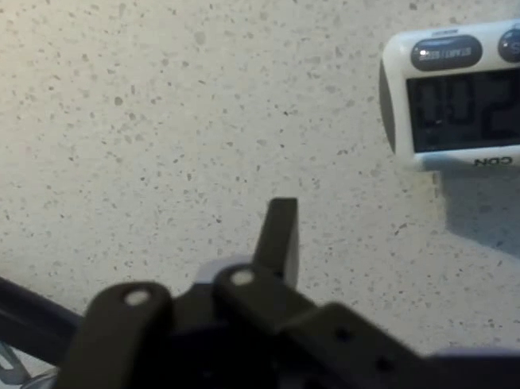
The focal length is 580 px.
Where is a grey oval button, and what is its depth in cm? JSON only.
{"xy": [444, 53], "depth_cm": 22.2}
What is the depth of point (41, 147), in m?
0.288
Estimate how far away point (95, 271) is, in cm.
32.4
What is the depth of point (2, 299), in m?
0.323
